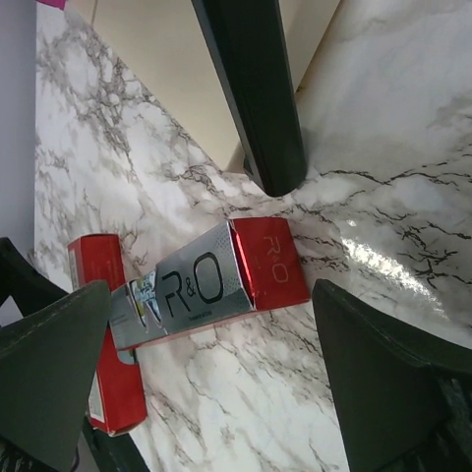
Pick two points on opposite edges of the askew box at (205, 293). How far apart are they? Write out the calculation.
True size: about 4.5 cm
Edges: (191, 242), (213, 323)
Apparent size = sqrt((213 - 191)^2 + (323 - 242)^2) = 84 px
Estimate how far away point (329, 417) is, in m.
0.201
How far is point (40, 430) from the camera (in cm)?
9.3
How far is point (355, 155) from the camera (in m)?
0.176
